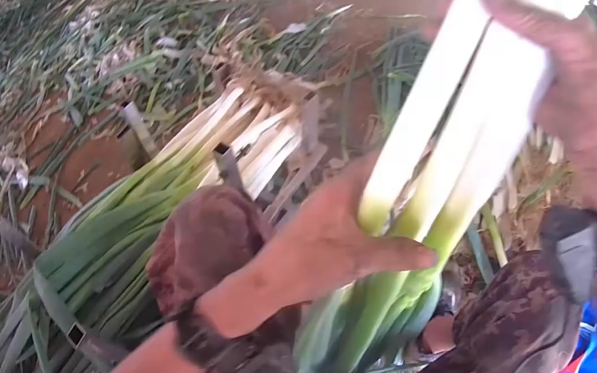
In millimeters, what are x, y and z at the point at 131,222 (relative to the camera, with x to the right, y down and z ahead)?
(-304, 57, 581)

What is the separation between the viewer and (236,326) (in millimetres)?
230

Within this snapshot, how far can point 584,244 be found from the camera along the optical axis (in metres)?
0.15

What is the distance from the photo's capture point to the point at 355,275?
22.7 centimetres

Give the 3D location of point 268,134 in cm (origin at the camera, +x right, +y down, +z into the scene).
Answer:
(-6.8, -11.8, 79.0)

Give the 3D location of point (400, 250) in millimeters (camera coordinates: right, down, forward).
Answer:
(71, 44, 234)

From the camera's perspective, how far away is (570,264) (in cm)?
15.9

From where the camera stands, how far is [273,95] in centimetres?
84.3

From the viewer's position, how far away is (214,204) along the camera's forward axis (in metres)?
0.43

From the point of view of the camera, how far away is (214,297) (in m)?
0.23

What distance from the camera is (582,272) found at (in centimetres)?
15.9

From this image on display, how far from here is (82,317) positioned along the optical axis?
0.46 m
